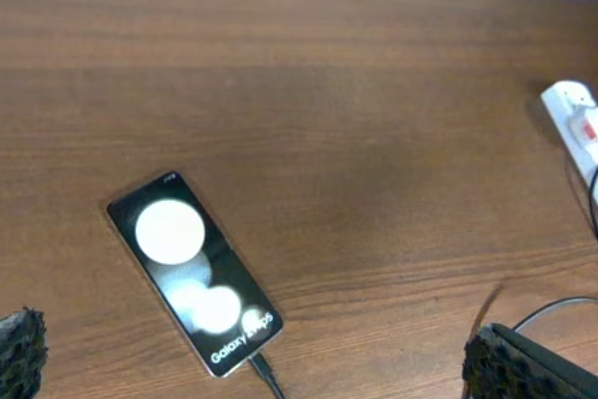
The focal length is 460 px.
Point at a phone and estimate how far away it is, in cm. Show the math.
Position in the image: (225, 314)
Edges: (136, 189), (252, 354)
Apparent size = √((252 - 136)² + (354 - 189)²) = 202 px
Real size ≈ 16.4 cm
Distance = focal length × real size / apparent size = 460 × 16.4 / 202 = 37.3 cm
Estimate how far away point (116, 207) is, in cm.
37.9
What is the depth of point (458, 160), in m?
0.52
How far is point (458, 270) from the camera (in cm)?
45.3
